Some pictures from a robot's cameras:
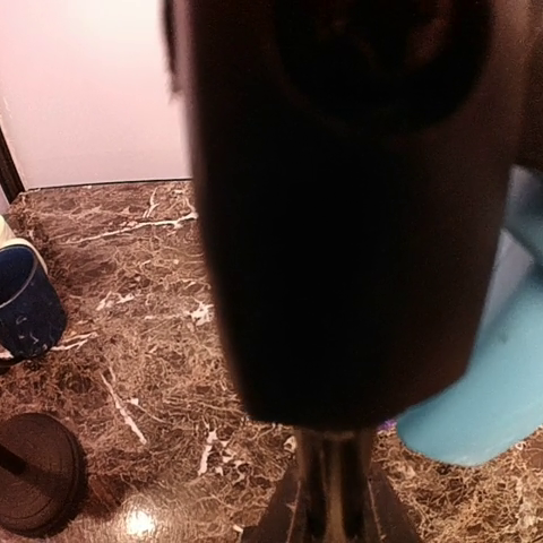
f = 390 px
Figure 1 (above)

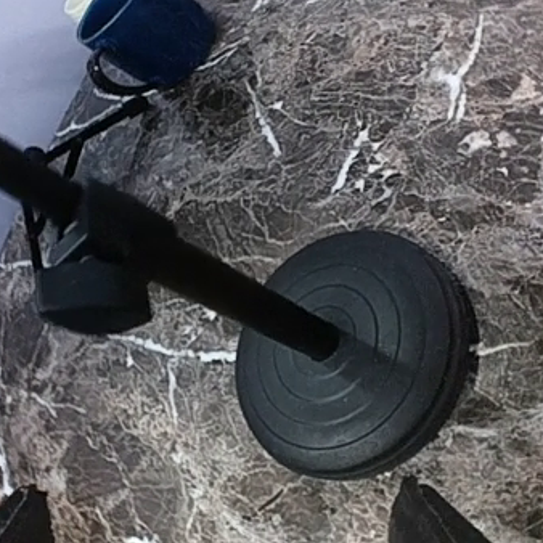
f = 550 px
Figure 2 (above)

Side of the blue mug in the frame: left.
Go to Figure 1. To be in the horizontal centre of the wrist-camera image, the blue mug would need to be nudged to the right.
